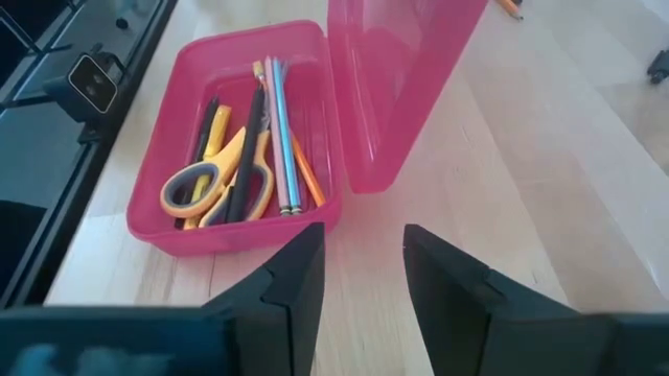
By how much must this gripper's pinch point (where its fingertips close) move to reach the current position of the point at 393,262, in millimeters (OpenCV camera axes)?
(26, 27, 100)

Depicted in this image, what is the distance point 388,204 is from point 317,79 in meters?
0.15

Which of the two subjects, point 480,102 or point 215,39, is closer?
point 480,102

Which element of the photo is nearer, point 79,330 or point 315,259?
point 79,330

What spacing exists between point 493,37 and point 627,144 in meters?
0.16

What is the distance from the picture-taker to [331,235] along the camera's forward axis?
0.23 metres

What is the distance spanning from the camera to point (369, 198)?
24.0 cm

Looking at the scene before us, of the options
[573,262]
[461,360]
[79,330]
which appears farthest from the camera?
[573,262]

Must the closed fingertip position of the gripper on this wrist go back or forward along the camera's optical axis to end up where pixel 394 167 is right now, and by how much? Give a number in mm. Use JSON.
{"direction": "forward", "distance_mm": 74}

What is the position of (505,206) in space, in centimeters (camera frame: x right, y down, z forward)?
(11.2, 1.1, 22.1)

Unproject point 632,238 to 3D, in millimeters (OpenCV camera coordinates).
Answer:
(176, 29, 198)

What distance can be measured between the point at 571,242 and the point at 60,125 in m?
0.45

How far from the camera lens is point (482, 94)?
0.28m

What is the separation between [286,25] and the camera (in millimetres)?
317

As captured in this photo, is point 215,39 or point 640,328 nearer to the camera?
point 640,328

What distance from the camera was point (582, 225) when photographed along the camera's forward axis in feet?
0.68

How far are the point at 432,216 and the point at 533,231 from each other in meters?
0.06

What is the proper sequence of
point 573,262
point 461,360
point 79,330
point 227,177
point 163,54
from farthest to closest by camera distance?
point 163,54, point 227,177, point 573,262, point 461,360, point 79,330

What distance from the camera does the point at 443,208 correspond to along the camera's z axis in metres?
0.23

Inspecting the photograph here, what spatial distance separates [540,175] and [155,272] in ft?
0.89

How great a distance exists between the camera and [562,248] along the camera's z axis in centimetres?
20.0

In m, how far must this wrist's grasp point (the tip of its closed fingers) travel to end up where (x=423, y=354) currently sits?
0.10

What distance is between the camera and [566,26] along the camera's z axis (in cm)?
32.4

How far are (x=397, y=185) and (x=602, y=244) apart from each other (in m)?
0.13

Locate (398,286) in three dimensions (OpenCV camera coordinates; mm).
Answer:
(38, 57, 200)

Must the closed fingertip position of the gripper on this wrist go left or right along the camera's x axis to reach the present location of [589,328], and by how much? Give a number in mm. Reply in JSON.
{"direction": "right", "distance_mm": 21}

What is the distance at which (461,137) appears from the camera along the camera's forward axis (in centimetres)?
26.1
